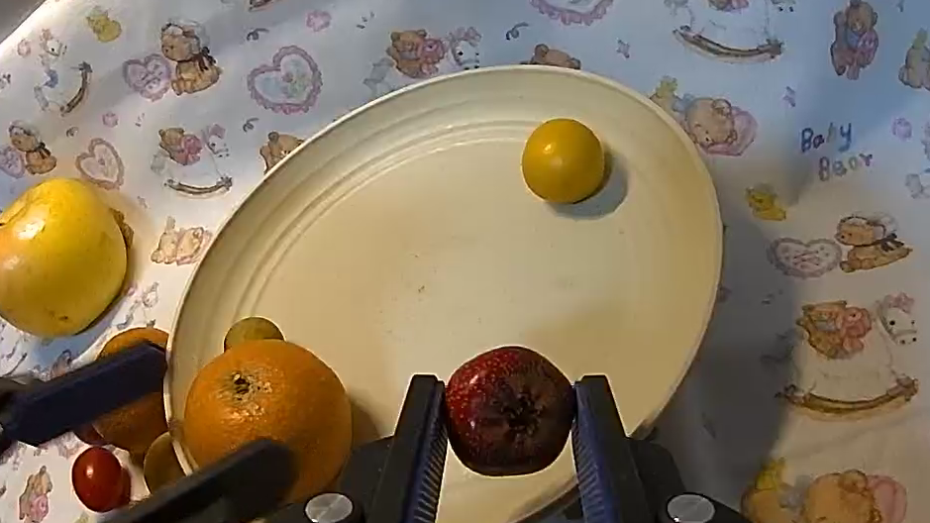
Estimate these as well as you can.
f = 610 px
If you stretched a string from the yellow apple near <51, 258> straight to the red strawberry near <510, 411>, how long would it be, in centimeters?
~26.0 cm.

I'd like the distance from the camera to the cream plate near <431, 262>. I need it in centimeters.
~21.5 cm.

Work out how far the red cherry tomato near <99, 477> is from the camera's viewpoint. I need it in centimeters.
~18.1 cm.

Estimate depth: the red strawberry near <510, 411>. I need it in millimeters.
~110 mm.

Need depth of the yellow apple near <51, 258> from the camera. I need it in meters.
~0.237 m.

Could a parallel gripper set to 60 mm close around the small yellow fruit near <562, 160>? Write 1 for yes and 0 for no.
1

